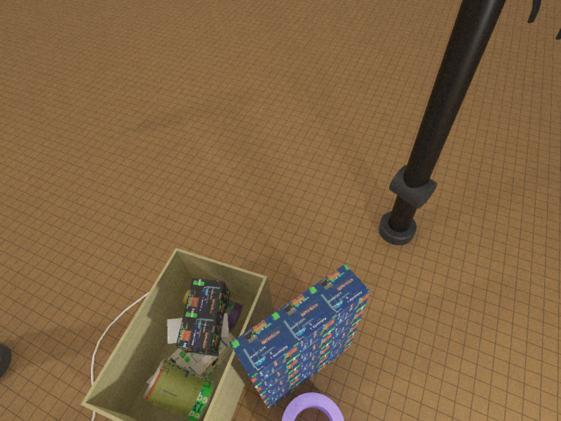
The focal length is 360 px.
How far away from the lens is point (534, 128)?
1.106m

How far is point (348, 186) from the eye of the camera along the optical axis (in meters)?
1.012

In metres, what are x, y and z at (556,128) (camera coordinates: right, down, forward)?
(0.852, -0.252, 1.100)

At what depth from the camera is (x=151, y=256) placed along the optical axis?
913 mm

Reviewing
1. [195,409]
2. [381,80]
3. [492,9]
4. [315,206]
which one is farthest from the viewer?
[381,80]

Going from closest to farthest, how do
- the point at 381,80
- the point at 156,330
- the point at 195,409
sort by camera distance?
the point at 195,409 < the point at 156,330 < the point at 381,80

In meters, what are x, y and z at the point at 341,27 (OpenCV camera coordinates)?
(0.261, -0.790, 1.535)

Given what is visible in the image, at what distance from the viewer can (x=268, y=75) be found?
4.441ft

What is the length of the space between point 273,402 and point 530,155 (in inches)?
38.66

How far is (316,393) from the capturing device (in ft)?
2.173

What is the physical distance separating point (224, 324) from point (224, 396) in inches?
5.04

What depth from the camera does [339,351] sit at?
70.8 cm

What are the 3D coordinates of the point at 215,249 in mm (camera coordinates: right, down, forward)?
(-166, 100, 914)

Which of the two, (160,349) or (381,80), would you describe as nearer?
(160,349)

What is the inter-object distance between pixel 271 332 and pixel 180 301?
366mm

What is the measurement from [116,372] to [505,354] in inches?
29.69

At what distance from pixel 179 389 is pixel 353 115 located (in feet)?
3.097

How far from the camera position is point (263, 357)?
0.475 metres

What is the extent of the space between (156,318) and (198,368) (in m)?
0.128

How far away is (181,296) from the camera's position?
793mm

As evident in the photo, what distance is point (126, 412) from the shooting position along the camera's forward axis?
27.22 inches

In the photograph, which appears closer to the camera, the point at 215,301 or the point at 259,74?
the point at 215,301

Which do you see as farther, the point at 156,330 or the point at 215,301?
the point at 156,330
